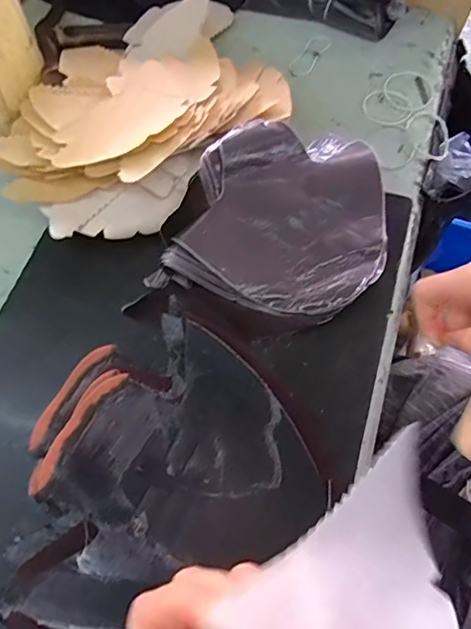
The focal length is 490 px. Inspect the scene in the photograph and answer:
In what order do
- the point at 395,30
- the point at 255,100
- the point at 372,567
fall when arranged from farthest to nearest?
the point at 395,30
the point at 255,100
the point at 372,567

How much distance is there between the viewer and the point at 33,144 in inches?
17.21

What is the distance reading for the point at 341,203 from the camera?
1.303 feet

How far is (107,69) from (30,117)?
3.55 inches

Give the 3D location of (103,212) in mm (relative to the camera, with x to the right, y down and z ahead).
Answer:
(-107, -84, 401)

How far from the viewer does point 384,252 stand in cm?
38.7

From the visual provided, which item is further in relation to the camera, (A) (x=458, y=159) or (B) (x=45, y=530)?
(A) (x=458, y=159)

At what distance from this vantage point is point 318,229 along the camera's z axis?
1.284ft

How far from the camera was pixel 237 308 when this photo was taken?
375mm

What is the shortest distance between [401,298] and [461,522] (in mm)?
185

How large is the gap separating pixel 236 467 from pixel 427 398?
244 millimetres

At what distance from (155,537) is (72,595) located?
54 mm

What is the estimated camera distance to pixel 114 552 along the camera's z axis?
0.309m

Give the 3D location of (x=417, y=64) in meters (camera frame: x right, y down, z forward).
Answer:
(0.203, -0.278, 0.521)

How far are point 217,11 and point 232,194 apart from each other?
0.259 m

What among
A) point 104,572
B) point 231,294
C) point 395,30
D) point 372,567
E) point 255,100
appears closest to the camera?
point 372,567

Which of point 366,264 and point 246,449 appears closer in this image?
point 246,449

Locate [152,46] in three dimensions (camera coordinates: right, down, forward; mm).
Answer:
(-85, -276, 495)

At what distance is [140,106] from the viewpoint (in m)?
0.427

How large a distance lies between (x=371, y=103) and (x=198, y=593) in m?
0.475

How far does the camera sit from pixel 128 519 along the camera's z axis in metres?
0.317

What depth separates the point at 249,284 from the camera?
1.255 feet
